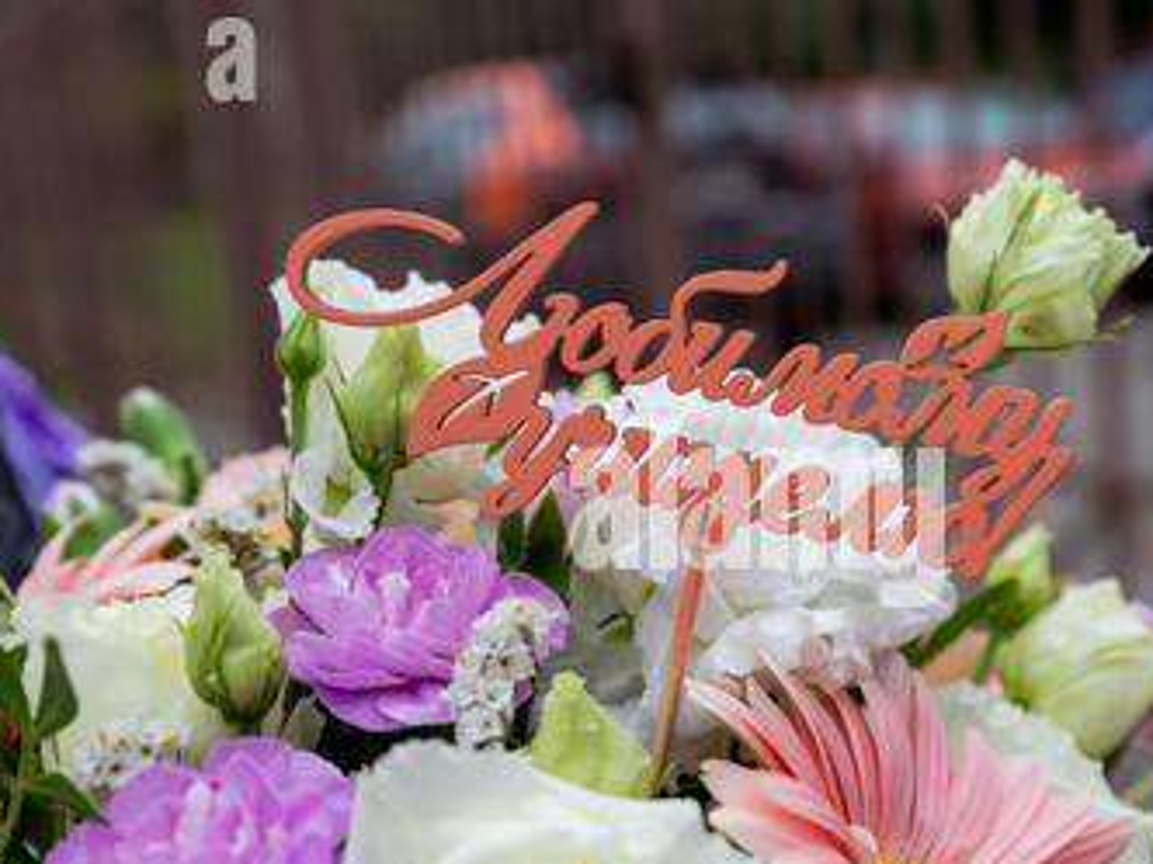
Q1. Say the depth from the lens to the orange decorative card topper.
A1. Approximately 25.8 inches.

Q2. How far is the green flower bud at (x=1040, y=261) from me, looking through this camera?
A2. Approximately 26.4 inches.

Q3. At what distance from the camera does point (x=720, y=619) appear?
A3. Approximately 25.4 inches.

